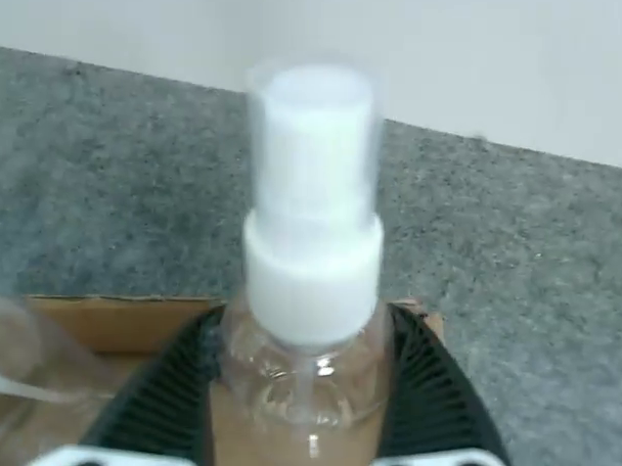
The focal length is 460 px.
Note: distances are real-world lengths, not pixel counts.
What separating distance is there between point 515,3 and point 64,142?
226 mm

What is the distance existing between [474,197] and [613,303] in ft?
0.247

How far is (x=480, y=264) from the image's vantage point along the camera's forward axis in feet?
0.683

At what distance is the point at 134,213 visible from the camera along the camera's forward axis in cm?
22.2

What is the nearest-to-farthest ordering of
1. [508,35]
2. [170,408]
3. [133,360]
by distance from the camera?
1. [170,408]
2. [133,360]
3. [508,35]

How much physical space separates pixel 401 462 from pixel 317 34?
20.1 cm

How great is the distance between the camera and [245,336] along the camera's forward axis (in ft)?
0.347

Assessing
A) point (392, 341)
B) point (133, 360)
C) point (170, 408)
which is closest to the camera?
point (170, 408)

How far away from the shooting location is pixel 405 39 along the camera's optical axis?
0.216m

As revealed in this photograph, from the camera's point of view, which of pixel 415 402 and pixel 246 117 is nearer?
pixel 415 402

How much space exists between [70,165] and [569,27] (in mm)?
241

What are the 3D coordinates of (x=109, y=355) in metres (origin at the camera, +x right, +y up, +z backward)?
(-0.077, -0.047, -0.178)

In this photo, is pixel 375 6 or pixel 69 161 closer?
pixel 375 6

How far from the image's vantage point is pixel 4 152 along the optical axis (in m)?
0.241

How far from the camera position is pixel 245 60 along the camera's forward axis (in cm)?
24.9

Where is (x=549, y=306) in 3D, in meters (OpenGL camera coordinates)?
(0.103, -0.032, -0.198)

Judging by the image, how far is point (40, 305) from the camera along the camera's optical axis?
15.7cm

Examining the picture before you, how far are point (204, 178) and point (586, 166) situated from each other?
0.198m

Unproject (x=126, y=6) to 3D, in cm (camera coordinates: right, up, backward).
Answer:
(-9.6, 11.8, -24.1)

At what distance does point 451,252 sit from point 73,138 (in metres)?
0.202

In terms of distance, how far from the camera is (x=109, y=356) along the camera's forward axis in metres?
0.178

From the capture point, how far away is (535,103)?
0.738 ft

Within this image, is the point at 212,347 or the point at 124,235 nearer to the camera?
the point at 212,347
